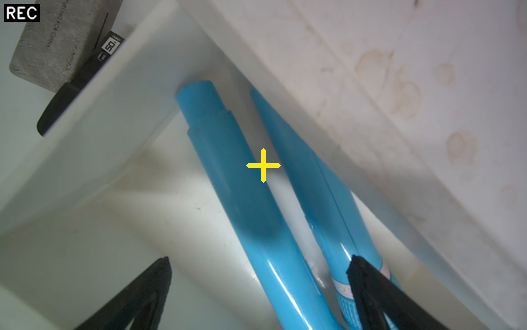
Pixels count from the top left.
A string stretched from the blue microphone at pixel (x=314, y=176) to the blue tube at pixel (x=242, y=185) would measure 42 mm.
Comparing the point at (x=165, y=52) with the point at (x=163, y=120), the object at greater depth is the point at (x=163, y=120).
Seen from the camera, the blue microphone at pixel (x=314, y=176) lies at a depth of 109 mm.
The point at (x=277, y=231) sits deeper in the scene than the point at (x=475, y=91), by 42 mm.
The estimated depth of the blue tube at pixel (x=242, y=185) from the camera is 107 mm.
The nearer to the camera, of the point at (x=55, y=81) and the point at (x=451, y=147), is the point at (x=451, y=147).
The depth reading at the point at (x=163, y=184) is 129 mm.
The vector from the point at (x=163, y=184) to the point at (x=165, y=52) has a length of 82 mm.
